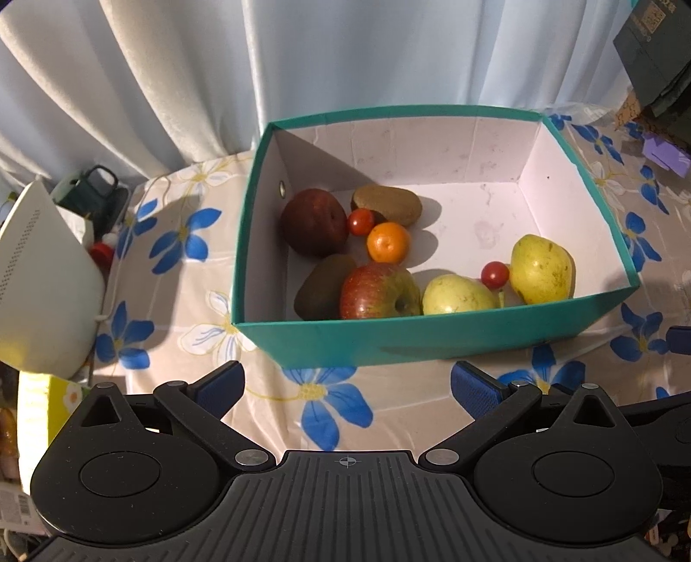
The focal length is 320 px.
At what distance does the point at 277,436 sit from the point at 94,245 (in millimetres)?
361

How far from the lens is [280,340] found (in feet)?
0.65

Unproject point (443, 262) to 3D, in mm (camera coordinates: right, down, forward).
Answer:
(95, -22, 304)

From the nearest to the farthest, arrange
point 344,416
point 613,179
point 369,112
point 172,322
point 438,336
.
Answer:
point 438,336
point 344,416
point 369,112
point 172,322
point 613,179

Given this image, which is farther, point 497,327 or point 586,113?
point 586,113

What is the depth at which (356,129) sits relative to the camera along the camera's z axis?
287mm

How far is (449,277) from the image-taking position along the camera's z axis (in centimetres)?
23.6

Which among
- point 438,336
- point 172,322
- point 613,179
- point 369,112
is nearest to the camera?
point 438,336

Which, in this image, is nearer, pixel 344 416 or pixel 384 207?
pixel 344 416

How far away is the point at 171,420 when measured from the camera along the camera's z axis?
0.08 metres

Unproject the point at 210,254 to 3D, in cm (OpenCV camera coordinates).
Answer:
(-15.2, -3.5, 34.0)

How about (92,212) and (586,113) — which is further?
(586,113)

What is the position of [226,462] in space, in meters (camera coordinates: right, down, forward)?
(-0.026, 0.038, 0.059)

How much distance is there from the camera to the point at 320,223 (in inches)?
10.77

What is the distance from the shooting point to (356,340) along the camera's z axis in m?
0.20

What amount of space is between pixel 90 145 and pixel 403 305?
50.0 centimetres

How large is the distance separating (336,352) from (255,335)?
0.06 m

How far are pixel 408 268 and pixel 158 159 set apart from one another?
0.41 m

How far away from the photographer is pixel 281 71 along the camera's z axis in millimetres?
317

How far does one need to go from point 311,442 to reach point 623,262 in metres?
0.29

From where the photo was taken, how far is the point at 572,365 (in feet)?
0.79

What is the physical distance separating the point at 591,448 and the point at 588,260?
24.6cm

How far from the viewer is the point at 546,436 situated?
0.06 m
